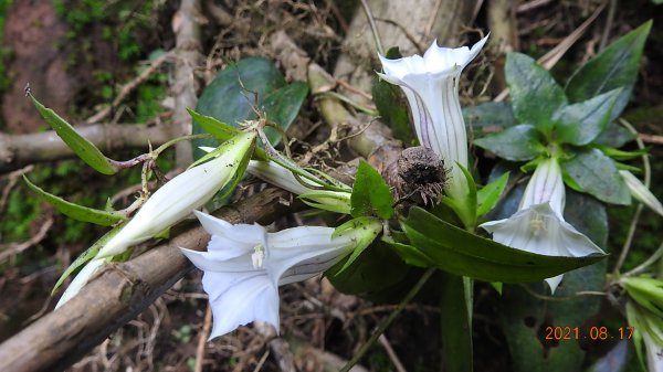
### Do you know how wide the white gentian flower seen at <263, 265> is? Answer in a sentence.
The width across the white gentian flower seen at <263, 265> works out to 2 centimetres.

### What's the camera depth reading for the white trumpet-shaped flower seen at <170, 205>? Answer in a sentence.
The camera's distance to the white trumpet-shaped flower seen at <170, 205> comes out to 16 centimetres.

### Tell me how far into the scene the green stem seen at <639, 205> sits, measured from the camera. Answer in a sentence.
The distance from the camera to the green stem seen at <639, 205> is 24 centimetres.

